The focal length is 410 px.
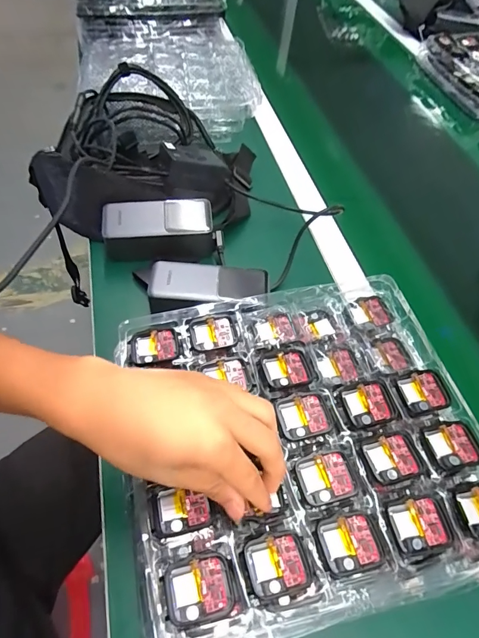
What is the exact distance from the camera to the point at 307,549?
0.913 ft

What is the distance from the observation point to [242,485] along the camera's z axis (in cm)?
25.5

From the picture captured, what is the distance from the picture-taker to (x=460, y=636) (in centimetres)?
30.5

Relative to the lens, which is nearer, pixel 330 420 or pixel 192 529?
pixel 192 529

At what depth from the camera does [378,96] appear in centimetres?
147.5

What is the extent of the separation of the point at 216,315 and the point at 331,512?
0.648 feet

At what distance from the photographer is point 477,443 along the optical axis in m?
0.333

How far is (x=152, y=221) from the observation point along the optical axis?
1.629ft

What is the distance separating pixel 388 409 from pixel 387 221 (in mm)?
1532

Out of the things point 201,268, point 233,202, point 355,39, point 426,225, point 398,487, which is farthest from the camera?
point 426,225

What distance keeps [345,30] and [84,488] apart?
148.8 cm

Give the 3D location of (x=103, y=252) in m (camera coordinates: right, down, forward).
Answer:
(-0.175, -0.084, 0.520)

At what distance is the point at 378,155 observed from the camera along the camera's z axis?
5.259ft

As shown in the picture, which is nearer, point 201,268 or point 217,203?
point 201,268

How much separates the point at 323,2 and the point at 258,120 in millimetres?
964

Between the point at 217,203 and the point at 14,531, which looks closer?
the point at 14,531

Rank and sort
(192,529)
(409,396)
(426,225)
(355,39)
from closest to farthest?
(192,529), (409,396), (355,39), (426,225)

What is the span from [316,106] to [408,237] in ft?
2.071

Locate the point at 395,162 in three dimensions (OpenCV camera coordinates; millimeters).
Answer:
(586, -585, 1599)

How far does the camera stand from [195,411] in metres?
0.243

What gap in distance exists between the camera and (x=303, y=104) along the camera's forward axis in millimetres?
1589

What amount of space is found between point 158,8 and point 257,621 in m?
0.966

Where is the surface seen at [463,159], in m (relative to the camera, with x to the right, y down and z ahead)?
(0.782, -0.555, 1.501)
